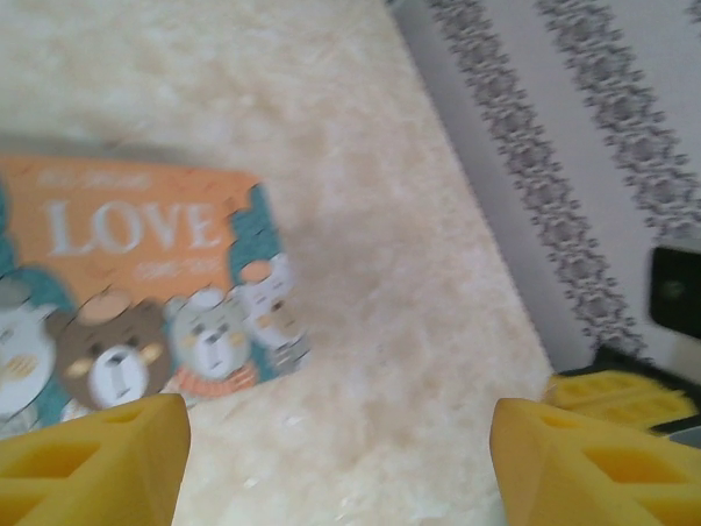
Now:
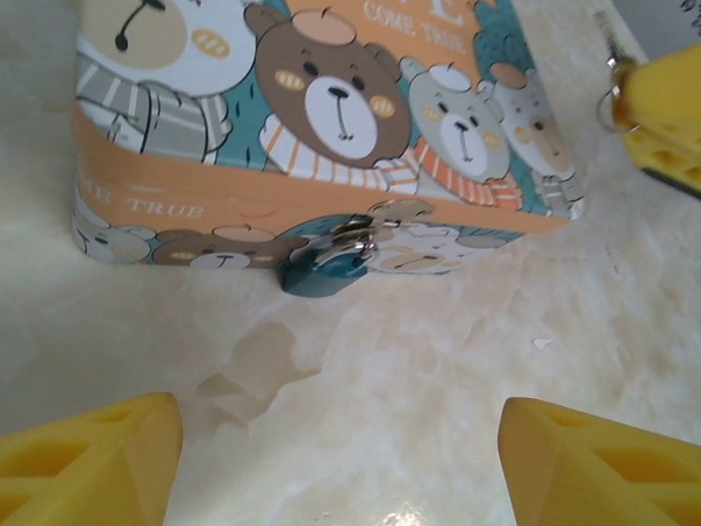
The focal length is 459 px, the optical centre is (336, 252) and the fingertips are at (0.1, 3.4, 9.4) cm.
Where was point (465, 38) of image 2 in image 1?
[221, 255]
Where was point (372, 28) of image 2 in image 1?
[143, 286]
